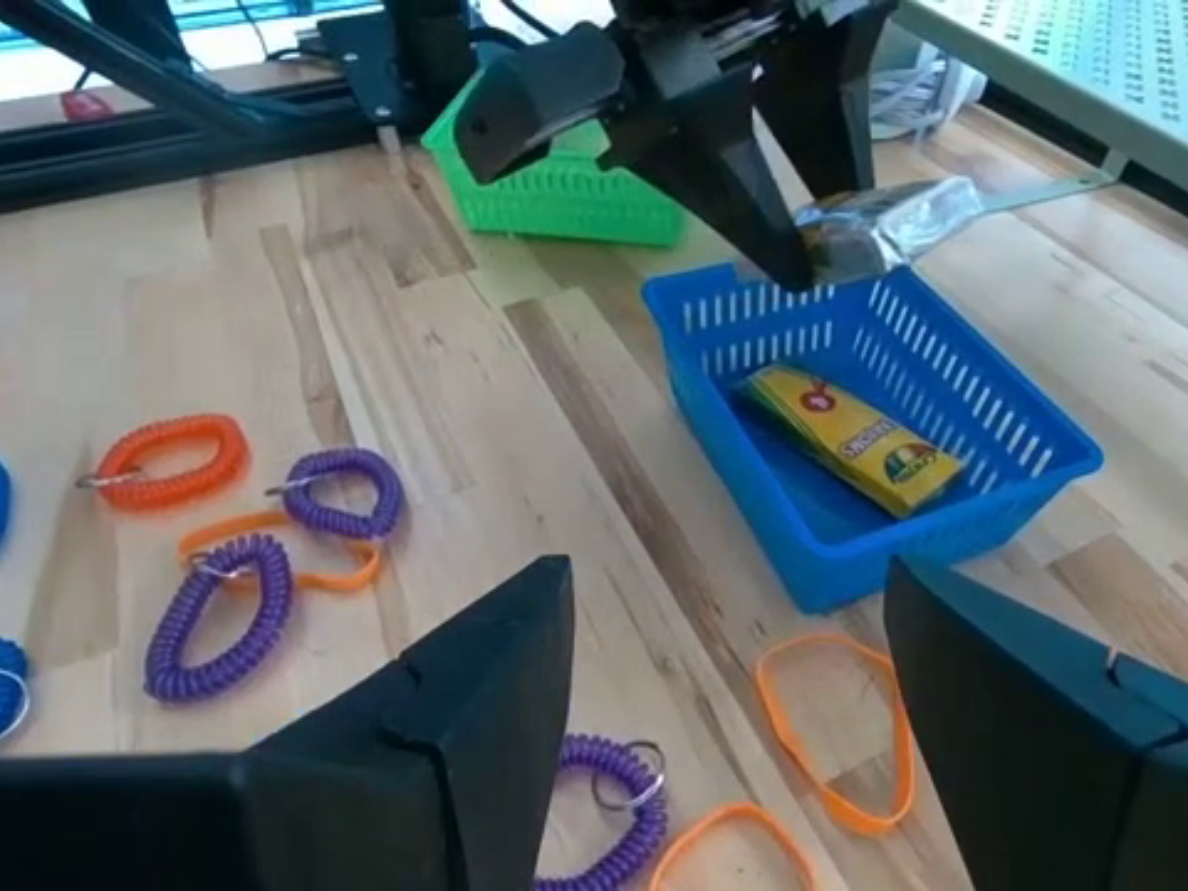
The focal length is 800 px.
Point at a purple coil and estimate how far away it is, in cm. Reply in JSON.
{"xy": [176, 684], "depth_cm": 25.7}
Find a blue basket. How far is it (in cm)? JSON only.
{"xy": [869, 332], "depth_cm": 36.9}
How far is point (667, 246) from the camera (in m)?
0.458
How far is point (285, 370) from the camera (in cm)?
38.0
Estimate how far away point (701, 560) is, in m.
0.305
